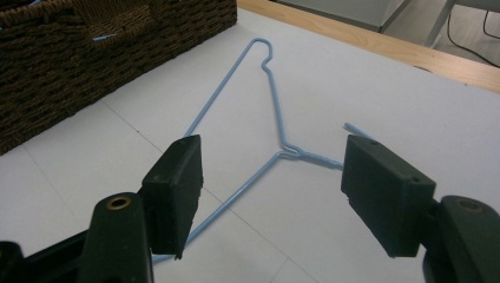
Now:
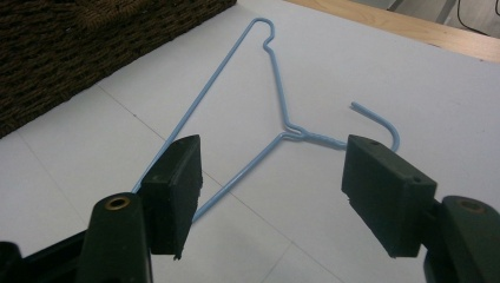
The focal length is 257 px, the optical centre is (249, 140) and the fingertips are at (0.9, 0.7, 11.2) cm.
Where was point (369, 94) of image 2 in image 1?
[362, 116]
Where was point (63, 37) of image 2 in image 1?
[71, 56]
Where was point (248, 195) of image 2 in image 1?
[247, 211]
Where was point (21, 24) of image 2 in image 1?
[34, 45]
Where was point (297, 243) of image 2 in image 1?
[293, 259]
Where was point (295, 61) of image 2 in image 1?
[292, 82]
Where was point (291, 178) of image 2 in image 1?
[288, 196]
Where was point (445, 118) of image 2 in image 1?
[432, 140]
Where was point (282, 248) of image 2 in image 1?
[279, 263]
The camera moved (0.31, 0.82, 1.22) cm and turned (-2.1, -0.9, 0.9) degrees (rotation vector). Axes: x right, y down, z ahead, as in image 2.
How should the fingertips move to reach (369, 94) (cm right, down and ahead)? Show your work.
Match in image 1: (362, 116)
Lens distortion: small
With the camera's turn undone = (362, 116) rotated by (2.1, 0.9, -0.9) degrees = (367, 104)
Parallax in y = 104 - 94 = 10 px
Pixels from centre = 104 - 140 = -36 px
Depth = (focal length * move down - pixels from centre * move ahead) / parallax = (257 * 0.82 - (-36) * 1.22) / 10 = (210.74 - (-43.92)) / 10 = 254.66 / 10 = 25.5 cm
Right of the camera = (x - centre x) * depth / focal length = (369 - 249) * 25.5 / 257 = 11.9 cm
Down from the camera = (y - centre y) * depth / focal length = (94 - 140) * 25.5 / 257 = -4.6 cm
From the fingertips = (right, down, depth) - fingertips = (11.9, -4.6, 25.5) - (0.9, 0.7, 11.2) = (11.0, -5.3, 14.3) cm
Would closing now pinch that exact spot? no
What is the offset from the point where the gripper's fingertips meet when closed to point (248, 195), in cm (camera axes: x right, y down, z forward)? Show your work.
Match in image 1: (247, 211)
Lens distortion: small
With the camera's turn undone = (247, 211) rotated by (2.1, 0.9, -0.9) degrees = (252, 201)
Parallax in y = 201 - 195 = 6 px, too small to triangulate
Estimated depth: about 20.4 cm
Right of the camera = (x - centre x) * depth / focal length = (248 - 249) * 20.4 / 257 = -0.1 cm
Down from the camera = (y - centre y) * depth / focal length = (195 - 140) * 20.4 / 257 = 4.4 cm
From the fingertips = (right, down, depth) - fingertips = (-0.1, 4.4, 20.4) - (0.9, 0.7, 11.2) = (-1.0, 3.7, 9.2) cm
Would closing now pinch that exact spot? no
